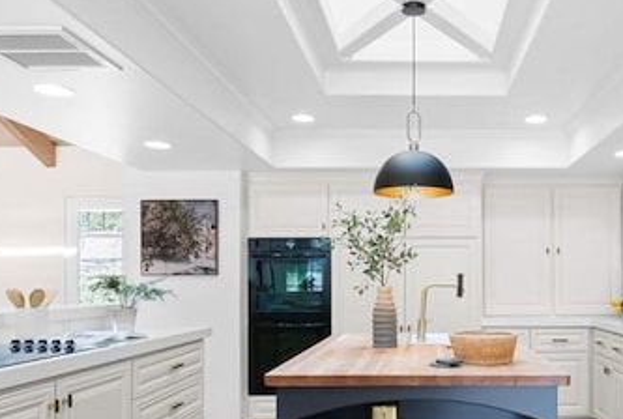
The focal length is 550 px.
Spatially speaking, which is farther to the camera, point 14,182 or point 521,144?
point 14,182

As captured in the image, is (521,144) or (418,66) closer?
(418,66)

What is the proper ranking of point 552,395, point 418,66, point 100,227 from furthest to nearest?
point 100,227, point 418,66, point 552,395

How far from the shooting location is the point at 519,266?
15.2 feet

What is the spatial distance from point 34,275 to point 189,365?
4.04 m

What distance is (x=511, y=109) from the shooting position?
3.79 metres

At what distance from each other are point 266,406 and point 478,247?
7.50ft

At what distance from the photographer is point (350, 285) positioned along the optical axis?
4715 millimetres

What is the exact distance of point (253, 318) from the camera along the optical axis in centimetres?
481

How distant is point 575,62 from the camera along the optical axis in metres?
2.89

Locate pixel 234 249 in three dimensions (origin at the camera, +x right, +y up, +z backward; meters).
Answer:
(-0.61, -0.36, -4.82)

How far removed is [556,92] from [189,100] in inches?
86.9

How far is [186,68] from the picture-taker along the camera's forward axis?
3.05 m

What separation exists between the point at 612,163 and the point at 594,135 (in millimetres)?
732

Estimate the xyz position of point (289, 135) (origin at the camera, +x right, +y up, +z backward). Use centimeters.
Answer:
(-15, 58, -466)

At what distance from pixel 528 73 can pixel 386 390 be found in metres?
2.13

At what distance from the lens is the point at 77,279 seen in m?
6.88

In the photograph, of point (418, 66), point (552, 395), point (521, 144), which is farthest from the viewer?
point (521, 144)

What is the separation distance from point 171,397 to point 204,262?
5.17 feet

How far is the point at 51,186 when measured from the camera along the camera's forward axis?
7.04m

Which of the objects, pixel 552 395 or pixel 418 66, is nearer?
pixel 552 395

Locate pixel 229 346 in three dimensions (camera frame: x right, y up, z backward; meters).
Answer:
(-0.67, -1.17, -4.73)

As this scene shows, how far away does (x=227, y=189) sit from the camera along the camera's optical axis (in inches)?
193
